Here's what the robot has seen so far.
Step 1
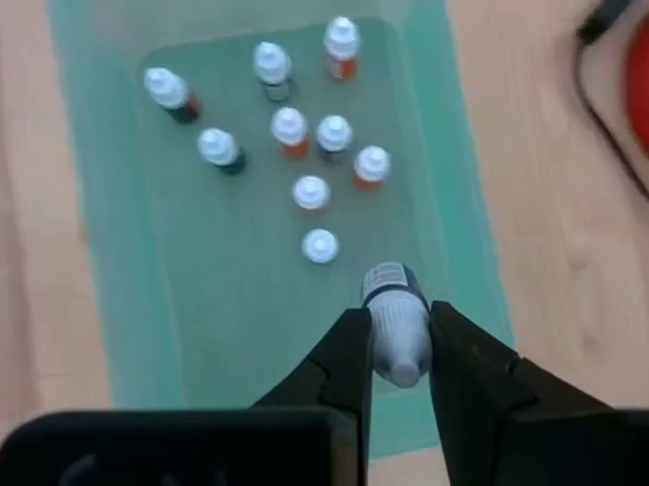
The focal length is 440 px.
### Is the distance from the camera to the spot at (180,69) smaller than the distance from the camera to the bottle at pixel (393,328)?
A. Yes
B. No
B.

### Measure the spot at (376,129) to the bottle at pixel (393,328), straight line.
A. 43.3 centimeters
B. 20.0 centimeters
B.

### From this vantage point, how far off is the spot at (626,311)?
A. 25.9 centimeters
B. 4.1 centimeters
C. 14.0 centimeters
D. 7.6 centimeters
A.

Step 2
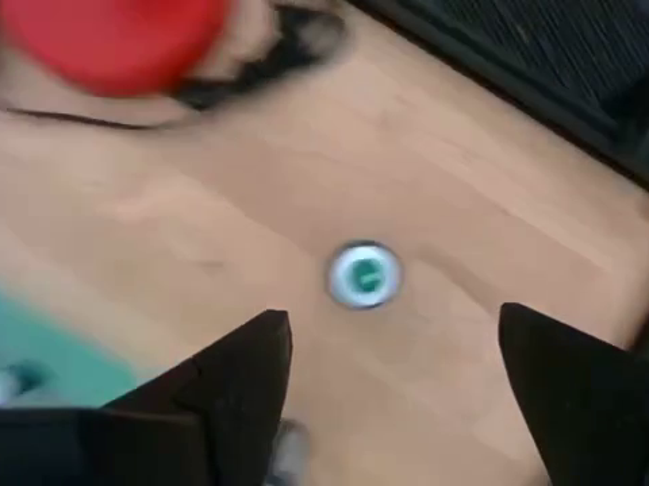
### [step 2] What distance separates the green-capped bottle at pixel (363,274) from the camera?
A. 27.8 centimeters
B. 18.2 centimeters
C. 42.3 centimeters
A.

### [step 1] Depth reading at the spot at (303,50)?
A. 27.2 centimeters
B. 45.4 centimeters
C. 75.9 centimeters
A.

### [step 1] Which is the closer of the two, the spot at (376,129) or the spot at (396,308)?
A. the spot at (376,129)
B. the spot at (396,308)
B.

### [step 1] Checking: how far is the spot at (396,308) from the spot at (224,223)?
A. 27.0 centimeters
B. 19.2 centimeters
B.

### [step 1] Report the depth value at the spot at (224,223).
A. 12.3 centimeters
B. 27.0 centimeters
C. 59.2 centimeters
B.

